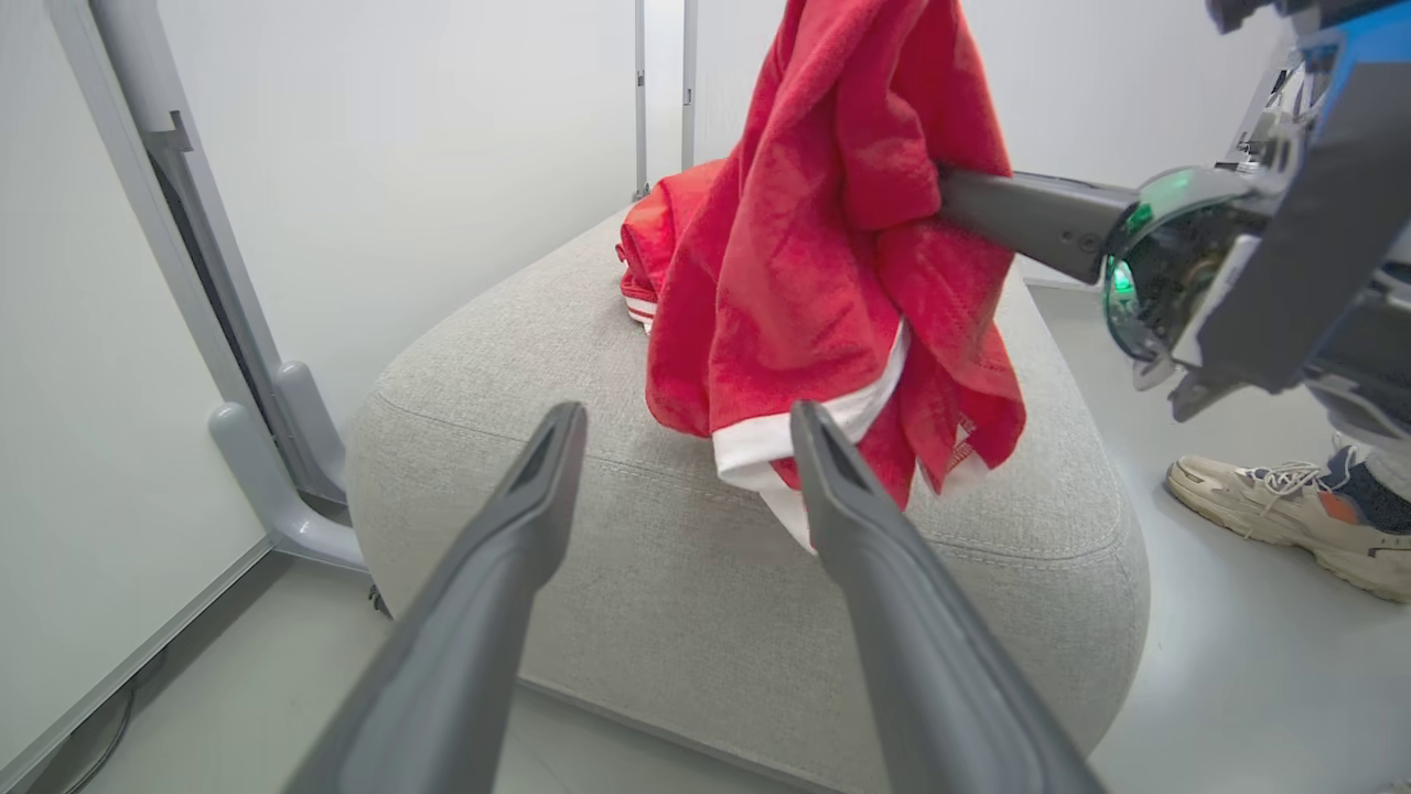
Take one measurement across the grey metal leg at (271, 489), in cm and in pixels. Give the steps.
True size ≈ 19.6 cm
Edges: (209, 418), (336, 565)
Size in pixels = sqrt((336 - 209)^2 + (565 - 418)^2) = 194 px
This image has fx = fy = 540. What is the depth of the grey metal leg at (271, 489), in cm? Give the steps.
Depth = focal length * true size / size in pixels = 540 * 19.6 / 194 = 54.6 cm
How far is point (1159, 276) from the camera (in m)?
0.134
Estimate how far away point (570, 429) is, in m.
0.094
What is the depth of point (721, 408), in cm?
19.2
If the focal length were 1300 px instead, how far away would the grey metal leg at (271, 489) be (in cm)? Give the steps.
Depth = focal length * true size / size in pixels = 1300 * 19.6 / 194 = 131.3 cm
